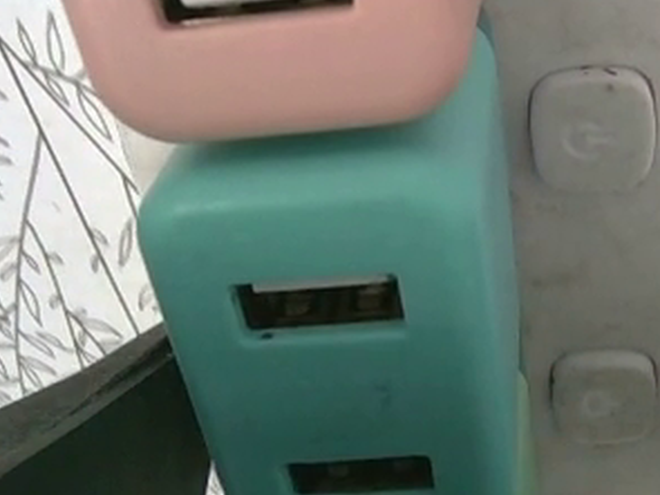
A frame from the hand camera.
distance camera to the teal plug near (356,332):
7.9 centimeters.
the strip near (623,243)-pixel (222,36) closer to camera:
Pixel (222,36).
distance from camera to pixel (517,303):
11.6 centimeters.
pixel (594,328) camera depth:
11.7 centimeters.
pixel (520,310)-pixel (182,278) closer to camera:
Pixel (182,278).
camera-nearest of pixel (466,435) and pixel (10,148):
Pixel (466,435).
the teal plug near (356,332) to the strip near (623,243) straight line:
4.8 centimeters.
